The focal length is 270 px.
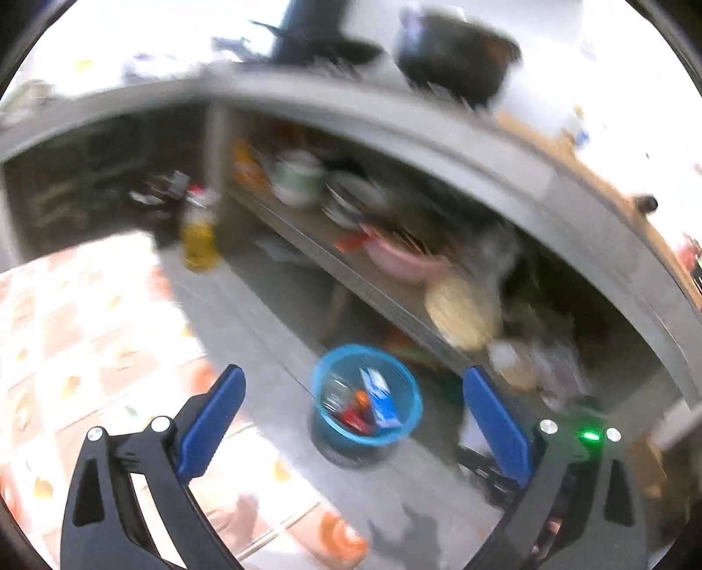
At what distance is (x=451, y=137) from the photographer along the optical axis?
0.997 feet

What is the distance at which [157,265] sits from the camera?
34.5cm

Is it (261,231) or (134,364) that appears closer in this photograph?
(134,364)

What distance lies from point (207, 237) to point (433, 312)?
34.14 inches

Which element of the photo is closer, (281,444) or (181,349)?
(181,349)

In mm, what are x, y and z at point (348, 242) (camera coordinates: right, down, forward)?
(-7, -111, 558)

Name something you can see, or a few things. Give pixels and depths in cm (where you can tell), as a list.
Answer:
- pale bag (460, 311): 54.6 cm
- patterned tablecloth (66, 328)
- blue toothpaste box (380, 400): 57.7 cm
- blue mesh basket (412, 411)
- pink bowl (403, 263): 58.8 cm

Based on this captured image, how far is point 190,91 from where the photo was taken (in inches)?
26.60

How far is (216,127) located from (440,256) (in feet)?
2.854

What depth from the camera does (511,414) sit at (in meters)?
0.072

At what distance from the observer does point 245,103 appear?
1.906ft

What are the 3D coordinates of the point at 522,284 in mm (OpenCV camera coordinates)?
(460, -32, 625)

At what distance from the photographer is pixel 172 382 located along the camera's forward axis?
23.4 centimetres

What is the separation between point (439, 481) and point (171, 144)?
1.768m

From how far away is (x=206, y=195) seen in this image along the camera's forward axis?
33.00 inches

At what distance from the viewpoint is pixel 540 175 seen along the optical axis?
254mm

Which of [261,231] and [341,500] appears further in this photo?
[261,231]

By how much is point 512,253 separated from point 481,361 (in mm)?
249
